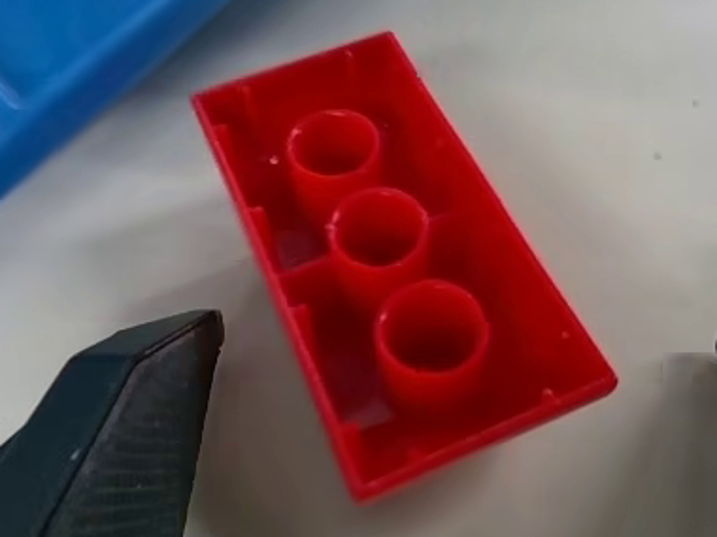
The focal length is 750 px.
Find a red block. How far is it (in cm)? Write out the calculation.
Pixel: (440, 343)
Endpoints: (276, 299), (502, 208)
Size in the image = sqrt((502 - 276)^2 + (299 - 208)^2) = 244 px
True size: about 3.0 cm
Distance from the camera = focal length * true size / size in the image = 750 * 3.0 / 244 = 9.2 cm
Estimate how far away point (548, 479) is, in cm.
10.1
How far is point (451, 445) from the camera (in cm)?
8.3
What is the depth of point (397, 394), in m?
0.090
